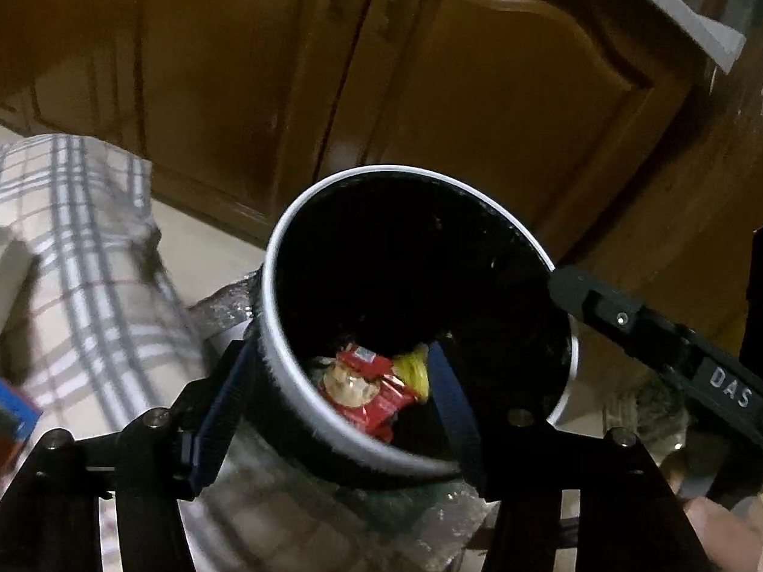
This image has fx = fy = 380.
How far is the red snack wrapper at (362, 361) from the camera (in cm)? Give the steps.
Real span: about 4.4 cm
Edges: (340, 351), (388, 374)
Apparent span = sqrt((388 - 340)^2 + (374 - 351)^2) = 53 px
Distance from the camera = focal length * real span / apparent span = 380 * 4.4 / 53 = 31.5 cm
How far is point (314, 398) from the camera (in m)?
0.151
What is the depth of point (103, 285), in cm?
16.8
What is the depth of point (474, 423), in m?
0.074
